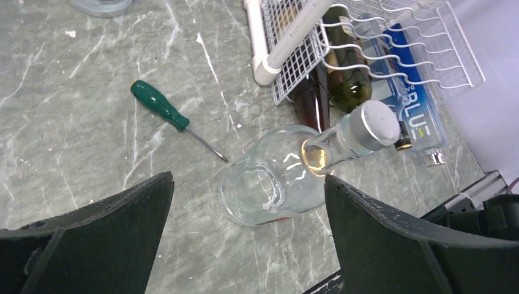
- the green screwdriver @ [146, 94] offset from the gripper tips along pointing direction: 18.6 cm.
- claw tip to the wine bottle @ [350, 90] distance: 36.6 cm.
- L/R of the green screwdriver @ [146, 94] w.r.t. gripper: Left.
